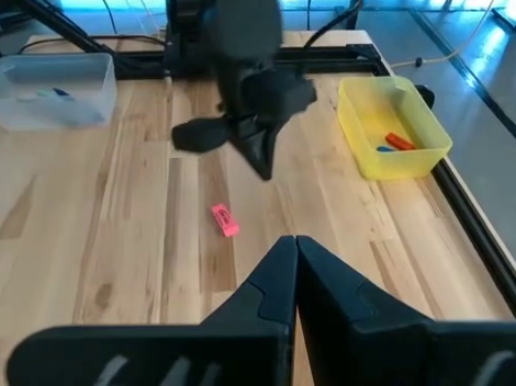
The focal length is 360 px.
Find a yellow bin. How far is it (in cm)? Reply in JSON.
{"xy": [383, 108], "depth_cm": 65.5}
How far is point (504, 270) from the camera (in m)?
0.441
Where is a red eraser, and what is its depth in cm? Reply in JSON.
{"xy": [227, 223], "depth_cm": 48.1}
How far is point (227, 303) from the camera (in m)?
0.065
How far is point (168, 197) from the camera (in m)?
0.507
